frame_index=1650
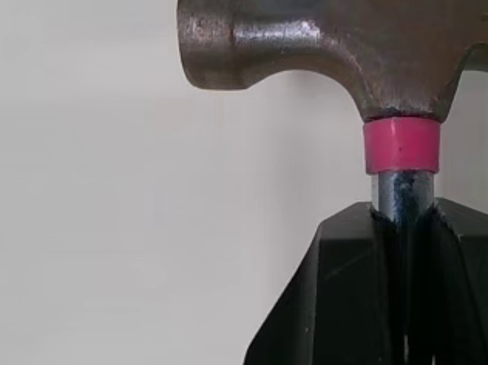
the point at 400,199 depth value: 3.5 inches.
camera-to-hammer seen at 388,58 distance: 3.5 inches.
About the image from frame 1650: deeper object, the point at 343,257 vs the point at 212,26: The point at 212,26.
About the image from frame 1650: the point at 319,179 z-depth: 4.9 inches.
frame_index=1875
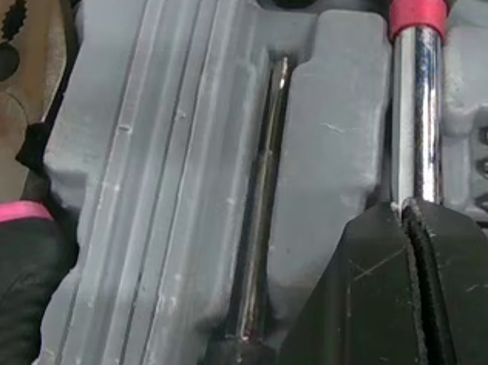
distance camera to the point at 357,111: 4.8 inches.
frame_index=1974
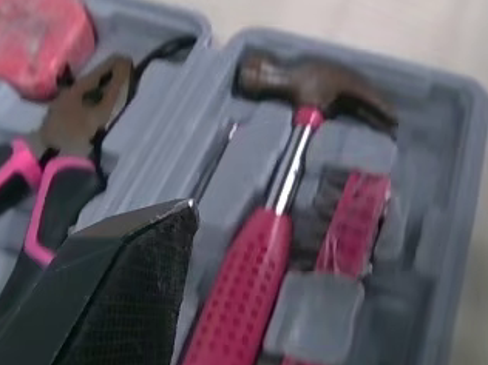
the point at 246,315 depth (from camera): 7.9 inches.
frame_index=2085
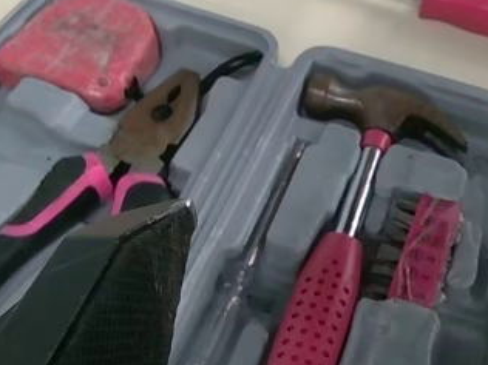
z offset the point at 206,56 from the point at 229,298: 2.9 inches.
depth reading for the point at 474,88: 10.1 inches.
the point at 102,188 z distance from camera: 9.3 inches.
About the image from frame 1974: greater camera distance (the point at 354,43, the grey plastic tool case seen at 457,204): The point at 354,43.
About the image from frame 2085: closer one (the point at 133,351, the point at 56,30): The point at 133,351.
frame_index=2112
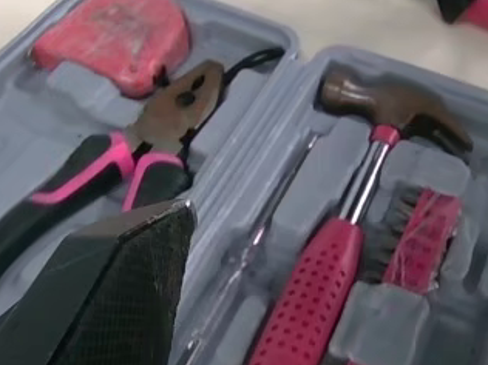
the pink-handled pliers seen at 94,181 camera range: 9.8 inches.
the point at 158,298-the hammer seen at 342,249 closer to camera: The point at 158,298.
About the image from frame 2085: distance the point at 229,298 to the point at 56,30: 5.8 inches.
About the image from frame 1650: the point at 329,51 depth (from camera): 3.6 inches.
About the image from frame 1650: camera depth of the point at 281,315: 2.8 inches.
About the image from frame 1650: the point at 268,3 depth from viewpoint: 3.7 inches.
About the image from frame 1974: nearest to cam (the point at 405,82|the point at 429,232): The point at 429,232.
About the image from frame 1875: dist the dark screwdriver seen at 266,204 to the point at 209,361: 1.2 inches.
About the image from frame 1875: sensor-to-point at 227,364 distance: 4.3 inches.
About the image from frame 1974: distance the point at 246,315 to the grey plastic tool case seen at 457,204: 3.5 inches.
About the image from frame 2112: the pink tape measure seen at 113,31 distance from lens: 11.6 inches.
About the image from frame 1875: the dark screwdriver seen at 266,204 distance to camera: 4.7 inches.
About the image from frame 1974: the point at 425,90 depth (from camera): 10.2 inches.
